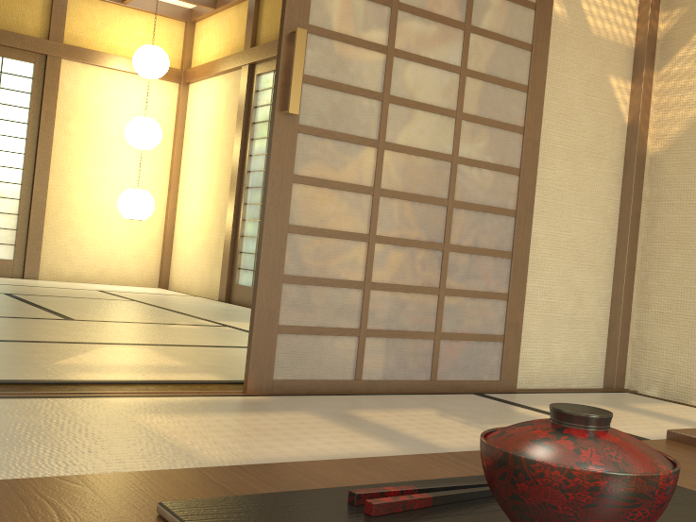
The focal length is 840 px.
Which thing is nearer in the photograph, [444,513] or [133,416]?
[444,513]

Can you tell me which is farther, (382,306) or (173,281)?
(173,281)

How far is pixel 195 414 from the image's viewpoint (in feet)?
8.07

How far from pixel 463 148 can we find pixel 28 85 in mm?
6108

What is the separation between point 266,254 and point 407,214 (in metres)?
0.65

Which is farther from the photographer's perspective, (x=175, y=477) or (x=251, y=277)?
(x=251, y=277)

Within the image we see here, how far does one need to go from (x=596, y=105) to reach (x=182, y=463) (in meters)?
2.89

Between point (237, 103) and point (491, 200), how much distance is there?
194 inches

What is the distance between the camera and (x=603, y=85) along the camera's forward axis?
159 inches

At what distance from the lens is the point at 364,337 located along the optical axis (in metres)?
3.20

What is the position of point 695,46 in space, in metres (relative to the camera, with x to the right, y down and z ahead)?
(1.66, -1.02, 3.99)

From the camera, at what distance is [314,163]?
3.04m

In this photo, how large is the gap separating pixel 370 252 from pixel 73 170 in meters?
6.08

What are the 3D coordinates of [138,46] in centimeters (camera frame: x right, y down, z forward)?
(-220, -225, 876)

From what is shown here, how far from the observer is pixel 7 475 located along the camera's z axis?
5.51 feet

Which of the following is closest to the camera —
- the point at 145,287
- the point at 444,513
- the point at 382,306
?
the point at 444,513

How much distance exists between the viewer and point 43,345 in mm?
3599

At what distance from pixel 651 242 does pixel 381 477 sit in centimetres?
380

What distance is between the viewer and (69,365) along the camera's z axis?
313cm

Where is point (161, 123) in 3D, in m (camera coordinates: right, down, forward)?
(-2.01, -1.48, 8.96)

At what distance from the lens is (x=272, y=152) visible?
2.92 meters

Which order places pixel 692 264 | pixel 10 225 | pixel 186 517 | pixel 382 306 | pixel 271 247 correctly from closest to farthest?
1. pixel 186 517
2. pixel 271 247
3. pixel 382 306
4. pixel 692 264
5. pixel 10 225

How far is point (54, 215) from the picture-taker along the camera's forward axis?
8392 millimetres
